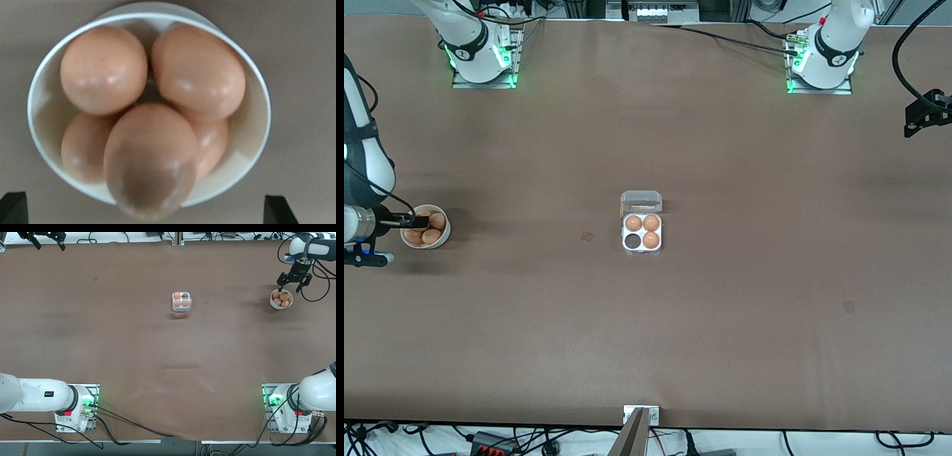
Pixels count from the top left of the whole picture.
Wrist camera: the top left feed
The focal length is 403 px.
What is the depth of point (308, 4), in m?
0.220
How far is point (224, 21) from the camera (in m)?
0.224
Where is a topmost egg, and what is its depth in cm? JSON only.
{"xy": [148, 159], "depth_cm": 18.0}
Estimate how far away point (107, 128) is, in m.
0.205
